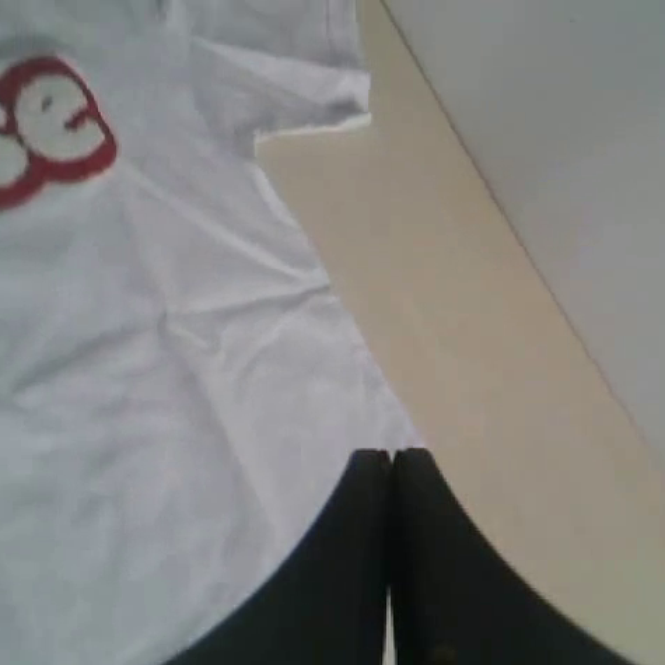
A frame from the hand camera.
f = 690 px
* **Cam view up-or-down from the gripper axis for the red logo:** up
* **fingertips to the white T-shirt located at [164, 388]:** 10.8 in
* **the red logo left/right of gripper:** left
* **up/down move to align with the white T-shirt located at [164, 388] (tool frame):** 3.8 in down
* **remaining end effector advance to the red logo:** 9.8 in
